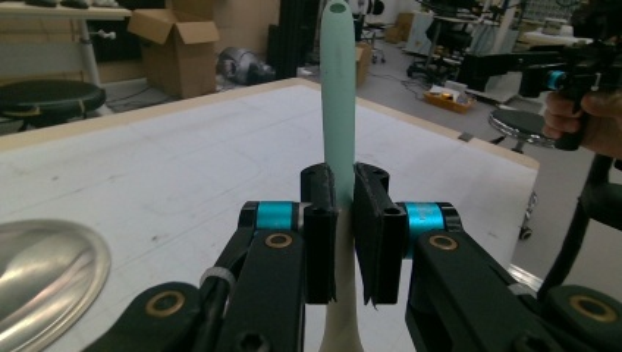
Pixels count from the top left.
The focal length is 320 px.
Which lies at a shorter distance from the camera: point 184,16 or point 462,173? Point 462,173.
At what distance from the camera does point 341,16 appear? 95 millimetres.
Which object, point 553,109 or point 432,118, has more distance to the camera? Point 432,118.
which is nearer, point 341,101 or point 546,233 Point 341,101.
